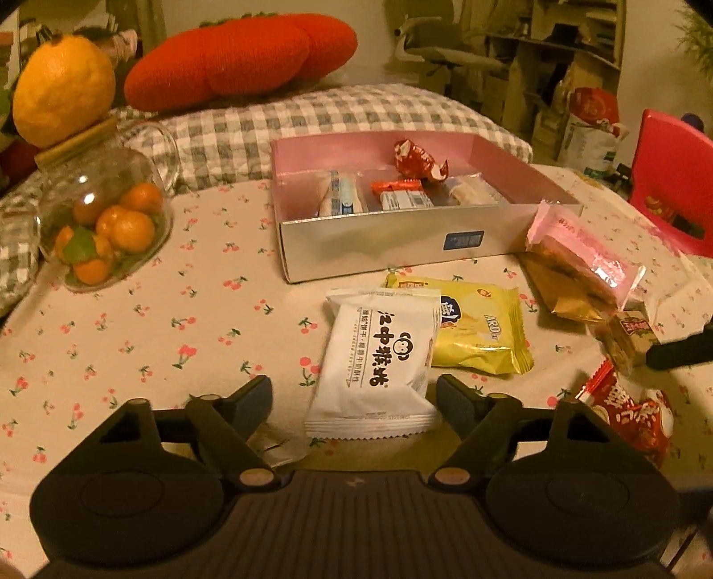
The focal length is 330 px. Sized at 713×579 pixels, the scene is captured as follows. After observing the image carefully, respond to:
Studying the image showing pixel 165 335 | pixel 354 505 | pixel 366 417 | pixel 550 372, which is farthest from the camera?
pixel 165 335

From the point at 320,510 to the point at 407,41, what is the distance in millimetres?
2074

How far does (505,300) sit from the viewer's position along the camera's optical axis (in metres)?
0.182

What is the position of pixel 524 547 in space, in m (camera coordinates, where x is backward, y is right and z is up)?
(-0.038, 0.028, -0.040)

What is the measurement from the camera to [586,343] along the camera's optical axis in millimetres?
178

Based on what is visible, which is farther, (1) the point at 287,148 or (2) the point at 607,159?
(2) the point at 607,159

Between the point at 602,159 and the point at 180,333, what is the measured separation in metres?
1.885

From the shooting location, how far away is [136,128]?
16.41 inches

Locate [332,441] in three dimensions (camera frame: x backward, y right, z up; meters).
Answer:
(-0.143, -0.010, -0.064)

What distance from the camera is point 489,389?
0.525 ft

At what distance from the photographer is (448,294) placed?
18.3cm

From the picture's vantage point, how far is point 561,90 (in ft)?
4.105

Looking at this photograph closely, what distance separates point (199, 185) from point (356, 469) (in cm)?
33.2

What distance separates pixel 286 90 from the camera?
0.400 m

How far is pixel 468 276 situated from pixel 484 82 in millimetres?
2438

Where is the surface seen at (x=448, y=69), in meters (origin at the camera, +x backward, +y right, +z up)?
(-1.561, 0.565, 1.392)

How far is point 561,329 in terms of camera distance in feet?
0.614

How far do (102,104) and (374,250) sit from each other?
0.244m

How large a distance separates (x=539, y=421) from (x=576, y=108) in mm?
1866

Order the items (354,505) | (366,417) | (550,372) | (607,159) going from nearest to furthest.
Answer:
(354,505), (366,417), (550,372), (607,159)

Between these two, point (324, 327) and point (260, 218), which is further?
point (260, 218)

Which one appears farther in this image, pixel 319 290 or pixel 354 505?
pixel 319 290

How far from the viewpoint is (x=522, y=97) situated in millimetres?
1745
